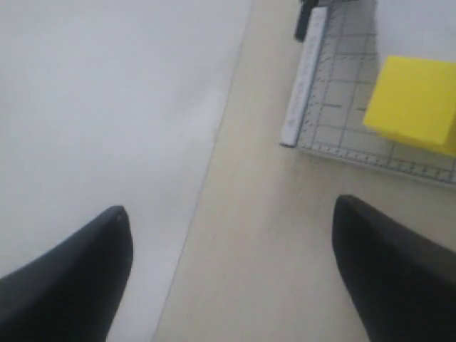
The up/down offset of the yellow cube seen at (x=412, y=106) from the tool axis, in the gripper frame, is 13 mm up.
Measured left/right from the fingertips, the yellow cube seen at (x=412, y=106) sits 145 mm right.
